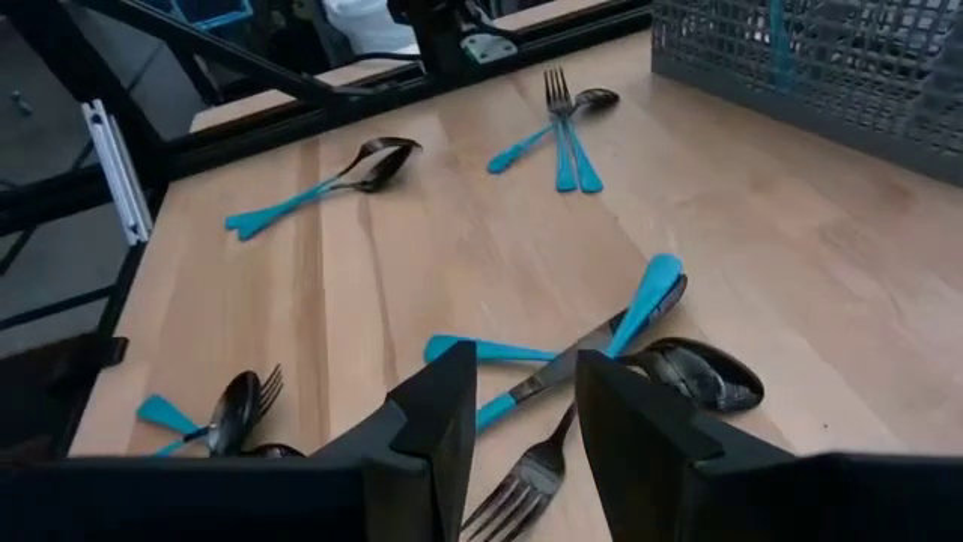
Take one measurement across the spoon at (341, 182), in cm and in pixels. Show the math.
Real size: about 18.8 cm
Endpoints: (240, 238), (416, 142)
Size in pixels = sqrt((416 - 240)^2 + (238 - 142)^2) = 200 px
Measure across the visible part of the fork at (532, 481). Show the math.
Real size: about 2.4 cm
Endpoints: (515, 466), (551, 497)
Size in pixels = sqrt((551 - 515)^2 + (497 - 466)^2) = 48 px
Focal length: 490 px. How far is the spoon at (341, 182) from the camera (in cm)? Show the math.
Depth = focal length * real size / size in pixels = 490 * 18.8 / 200 = 46.1 cm
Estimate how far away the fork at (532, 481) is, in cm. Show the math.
Depth = focal length * real size / size in pixels = 490 * 2.4 / 48 = 24.5 cm
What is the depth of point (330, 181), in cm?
48.2
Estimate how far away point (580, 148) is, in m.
0.444
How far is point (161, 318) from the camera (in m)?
0.403
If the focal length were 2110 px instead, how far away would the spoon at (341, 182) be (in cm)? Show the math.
Depth = focal length * real size / size in pixels = 2110 * 18.8 / 200 = 198.3 cm
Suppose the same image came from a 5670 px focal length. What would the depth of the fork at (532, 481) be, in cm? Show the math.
Depth = focal length * real size / size in pixels = 5670 * 2.4 / 48 = 283.5 cm
